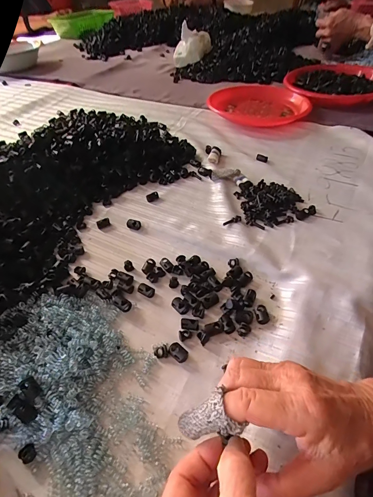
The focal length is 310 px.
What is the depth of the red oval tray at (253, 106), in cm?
64.5
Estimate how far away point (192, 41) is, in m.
0.879
